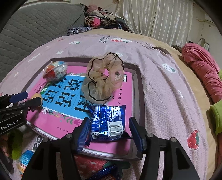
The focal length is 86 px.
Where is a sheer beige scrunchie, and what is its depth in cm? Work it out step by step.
Location: (103, 77)
Edge pixels: (86, 73), (122, 83)
Size in pixels = √((122 − 86)² + (83 − 73)²) = 37 px
Real size ≈ 7.5 cm
Distance = focal length × real size ÷ size in pixels = 86 × 7.5 ÷ 37 = 17.4 cm
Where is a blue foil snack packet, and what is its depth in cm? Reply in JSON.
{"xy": [107, 122], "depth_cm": 12.1}
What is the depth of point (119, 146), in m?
0.119
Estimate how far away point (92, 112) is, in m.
0.138
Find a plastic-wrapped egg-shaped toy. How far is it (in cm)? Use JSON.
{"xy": [55, 72], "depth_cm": 17.6}
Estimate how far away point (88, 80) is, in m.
0.171
